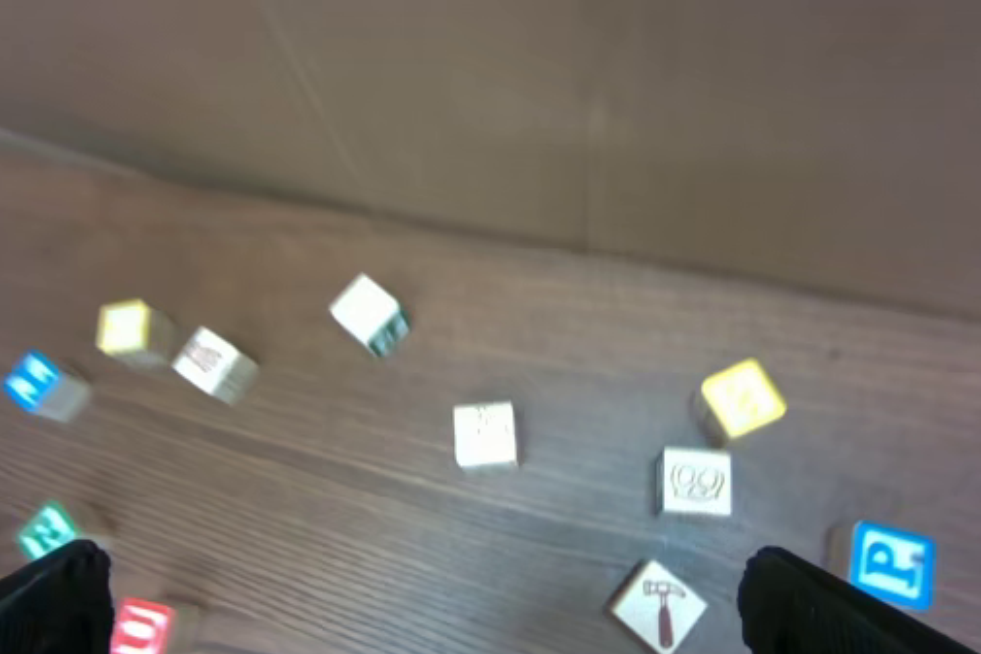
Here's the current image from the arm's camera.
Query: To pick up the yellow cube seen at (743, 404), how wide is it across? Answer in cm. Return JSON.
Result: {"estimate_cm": 3.5}
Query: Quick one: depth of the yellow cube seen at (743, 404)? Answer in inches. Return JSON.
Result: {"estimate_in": 11.8}
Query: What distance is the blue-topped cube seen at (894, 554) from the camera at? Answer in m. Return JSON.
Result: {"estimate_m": 0.265}
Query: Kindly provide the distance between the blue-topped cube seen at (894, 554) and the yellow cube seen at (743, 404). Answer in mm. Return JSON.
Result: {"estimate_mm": 85}
